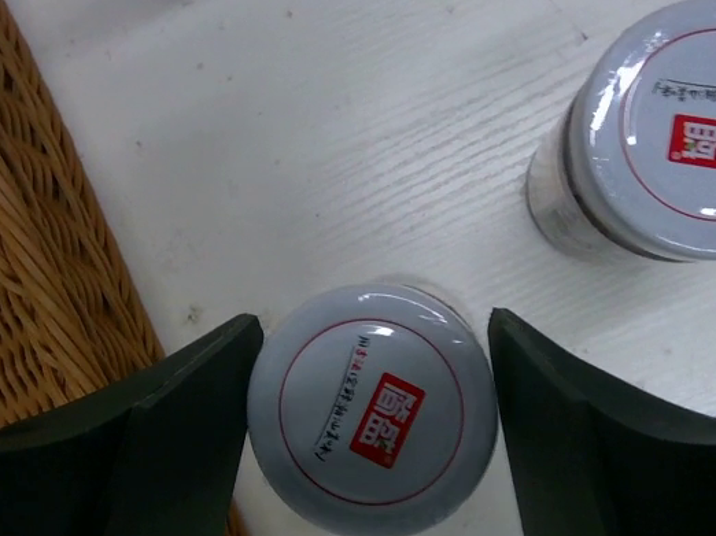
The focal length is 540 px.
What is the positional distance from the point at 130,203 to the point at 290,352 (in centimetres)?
15.1

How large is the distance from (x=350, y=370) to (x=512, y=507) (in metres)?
0.133

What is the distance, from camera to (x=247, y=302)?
0.233 meters

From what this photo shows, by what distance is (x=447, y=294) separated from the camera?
0.718 ft

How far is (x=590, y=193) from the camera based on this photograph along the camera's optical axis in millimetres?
126

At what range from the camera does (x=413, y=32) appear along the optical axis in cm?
22.2

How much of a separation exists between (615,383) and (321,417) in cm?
6.3

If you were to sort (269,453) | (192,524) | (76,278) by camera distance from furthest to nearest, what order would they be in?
(76,278), (269,453), (192,524)

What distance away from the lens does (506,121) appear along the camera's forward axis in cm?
21.6

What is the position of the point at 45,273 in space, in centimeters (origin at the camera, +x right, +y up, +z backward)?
(-10.3, -0.2, -18.4)

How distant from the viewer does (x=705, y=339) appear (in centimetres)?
20.2

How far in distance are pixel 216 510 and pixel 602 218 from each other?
0.109m

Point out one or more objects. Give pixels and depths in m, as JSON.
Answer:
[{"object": "wicker tray", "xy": [19, 222], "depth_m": 0.184}, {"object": "table", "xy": [362, 85], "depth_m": 0.226}]

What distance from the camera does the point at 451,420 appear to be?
11.8 centimetres

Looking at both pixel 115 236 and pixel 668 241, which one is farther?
pixel 115 236

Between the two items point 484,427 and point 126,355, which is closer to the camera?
point 484,427

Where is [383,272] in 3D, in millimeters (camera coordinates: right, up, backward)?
(11, -2, -223)

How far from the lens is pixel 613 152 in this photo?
0.119 meters
